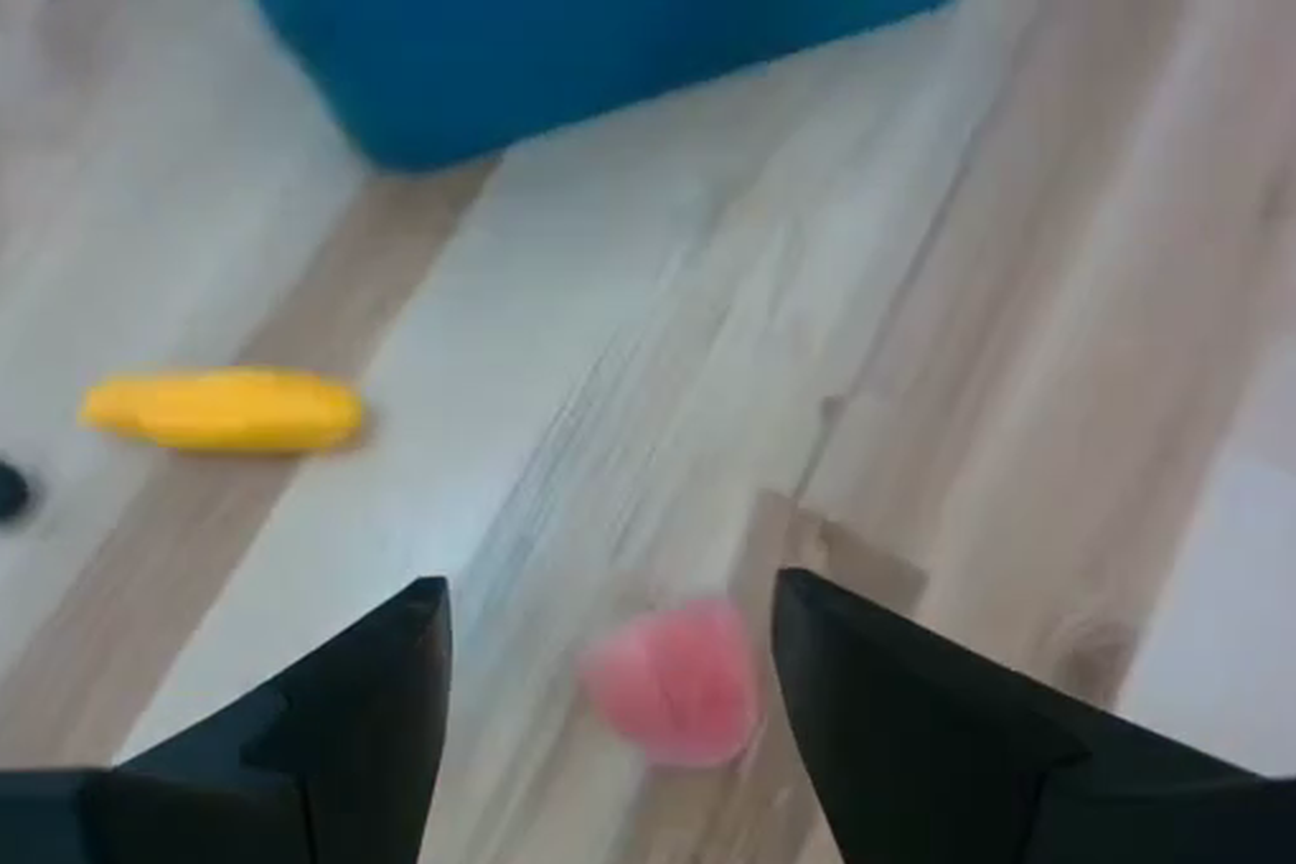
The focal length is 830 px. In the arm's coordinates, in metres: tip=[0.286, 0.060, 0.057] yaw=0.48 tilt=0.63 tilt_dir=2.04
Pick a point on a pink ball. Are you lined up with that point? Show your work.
Pink ball: at (667, 674)
Going straight down, the gripper lands at: (578, 646)
Error right in the picture ≈ 0.018 m
Error up in the picture ≈ -0.006 m
Picture right, in the arm's axes = (cos(yaw), sin(yaw)) = (cos(0.48), sin(0.48)) = (0.887, 0.462)
Picture up, in the arm's axes = (-sin(yaw), cos(yaw)) = (-0.462, 0.887)
Move = error right × picture right + error up × picture up = 0.018 × (0.887, 0.462) + (-0.006) × (-0.462, 0.887) = (0.019, 0.003) m
Goal = tip + move = (0.286, 0.060) + (0.019, 0.003) = (0.305, 0.063) m
Length of the move = √(0.019² + 0.003²) = 0.019 m
Lined up (within 0.02 m)? 0.019 < 0.02, so yes
